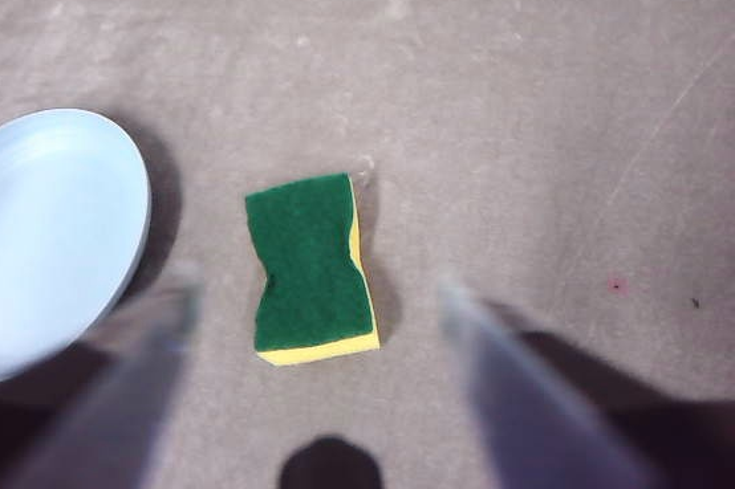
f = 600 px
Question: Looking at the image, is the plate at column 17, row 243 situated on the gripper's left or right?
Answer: left

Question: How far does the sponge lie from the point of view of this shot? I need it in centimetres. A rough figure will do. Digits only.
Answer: 34

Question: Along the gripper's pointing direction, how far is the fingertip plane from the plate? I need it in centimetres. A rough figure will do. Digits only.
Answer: 28

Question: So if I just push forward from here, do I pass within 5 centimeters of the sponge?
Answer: no

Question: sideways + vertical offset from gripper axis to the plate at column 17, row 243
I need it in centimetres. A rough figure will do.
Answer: 22 left, 14 down

